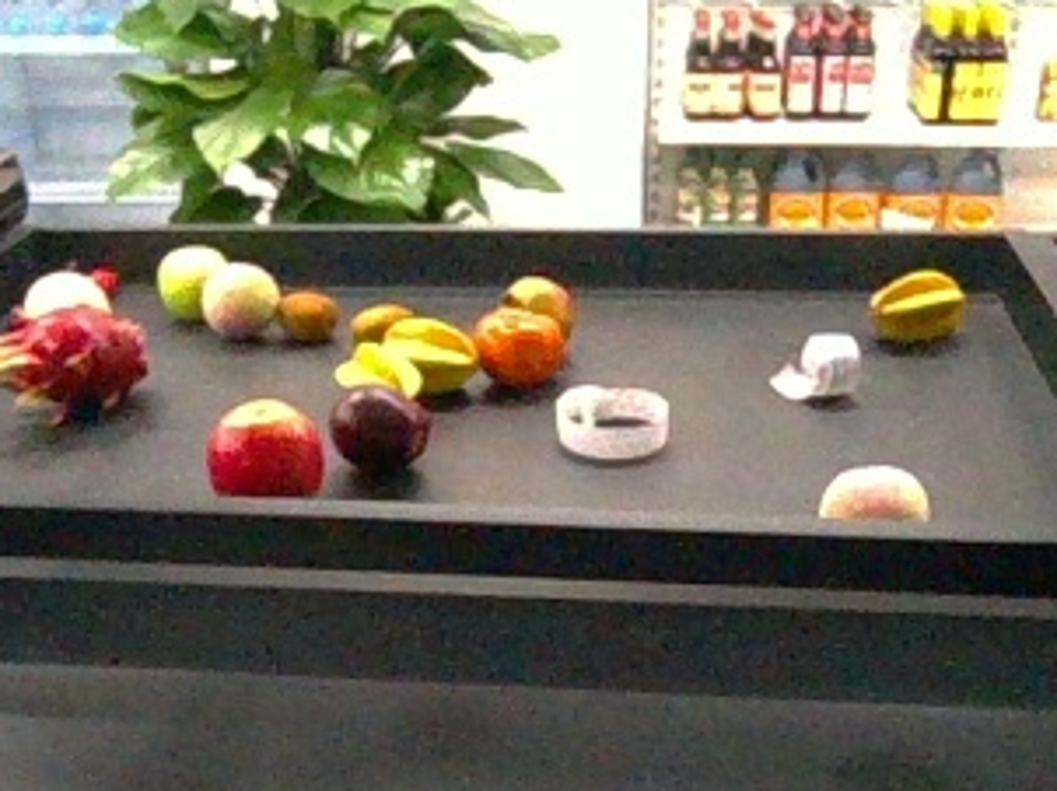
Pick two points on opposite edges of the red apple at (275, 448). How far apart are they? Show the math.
Real size: about 8.5 cm
Edge pixels: (208, 448), (320, 448)
Size in pixels = 320 - 208 = 112 px
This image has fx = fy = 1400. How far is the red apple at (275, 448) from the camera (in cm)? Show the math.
Depth = focal length * real size / size in pixels = 1400 * 8.5 / 112 = 106.2 cm
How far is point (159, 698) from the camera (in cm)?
90.3
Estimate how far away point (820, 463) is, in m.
1.181
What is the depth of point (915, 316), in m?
1.394
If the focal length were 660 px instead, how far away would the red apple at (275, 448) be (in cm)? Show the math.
Depth = focal length * real size / size in pixels = 660 * 8.5 / 112 = 50.1 cm
